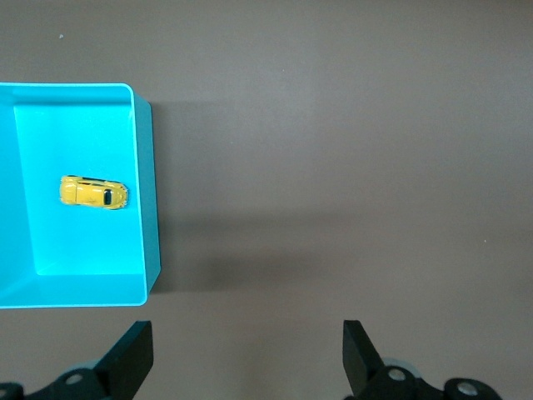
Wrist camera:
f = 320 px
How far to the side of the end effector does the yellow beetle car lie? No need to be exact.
left by 283 millimeters
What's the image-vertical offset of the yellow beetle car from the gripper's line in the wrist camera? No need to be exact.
up by 52 millimeters
